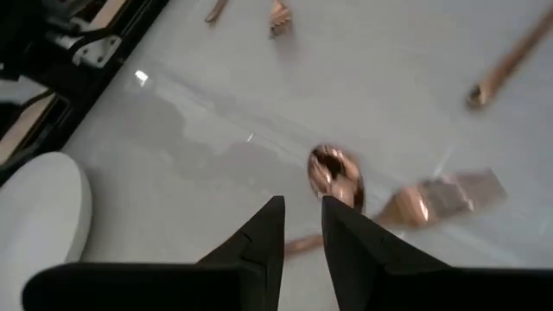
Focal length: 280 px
1. How far away does the fork at <449, 194> sit from the point where this was shot?
6.2 inches
2. Which one's nearer, the spot at <254, 136> or the spot at <533, 70>?
the spot at <533, 70>
3. Quick one: the spot at <49, 200> or the spot at <435, 76>, which is farther out from the camera?
the spot at <49, 200>
4. What distance separates the spoon at <335, 175> from the camera?
7.5 inches
